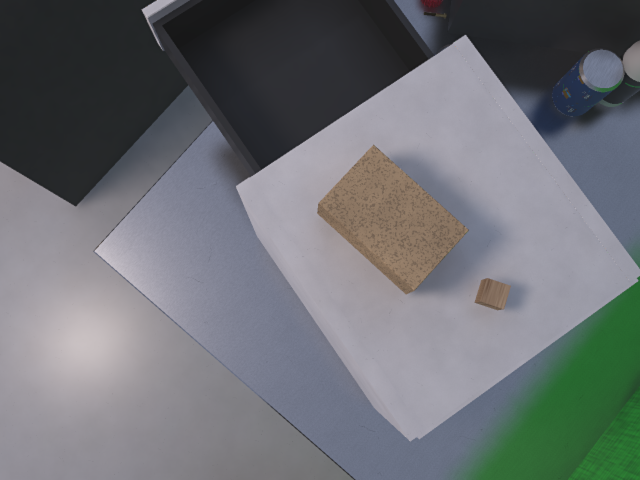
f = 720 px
> What's the z-distance of pixel (475, 389) from the camera? [cm]
73.0 cm
> is the can located at (588, 82) further away than 40 cm from cam
yes
> Between the cube located at (492, 294) and pixel (622, 47), which is at greater depth?
pixel (622, 47)
> From this vantage point, how far off is pixel (588, 43)? [cm]
113.1 cm
> What distance is the box located at (391, 220) from the camera at? [cm]
69.3 cm
